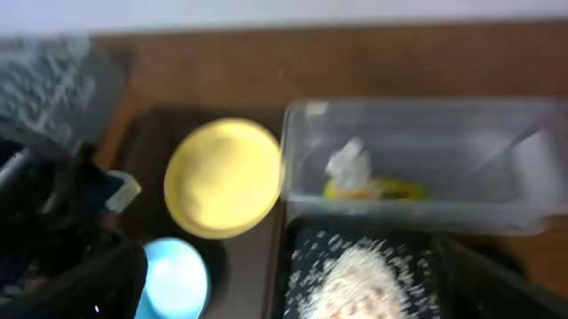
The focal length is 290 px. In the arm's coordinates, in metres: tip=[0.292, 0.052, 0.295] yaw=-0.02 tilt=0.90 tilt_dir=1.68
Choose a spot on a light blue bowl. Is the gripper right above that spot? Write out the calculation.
Light blue bowl: at (174, 297)
Going straight down, the gripper lands at: (318, 290)
Offset right in the image ≈ -0.193 m
Offset up in the image ≈ -0.010 m
Image right, in the arm's axes = (cos(yaw), sin(yaw)) = (cos(-0.02), sin(-0.02)) = (1.000, -0.020)
Image up, in the arm's axes = (-sin(yaw), cos(yaw)) = (0.020, 1.000)
Move = offset right × image right + offset up × image up = -0.193 × (1.000, -0.020) + (-0.010) × (0.020, 1.000) = (-0.193, -0.006) m
Target = tip + move = (0.292, 0.052) + (-0.193, -0.006) = (0.099, 0.046) m
Distance to move = √((-0.193)² + (-0.006)²) = 0.193 m
Lined up (within 0.02 m)? 0.193 ≥ 0.02, so no
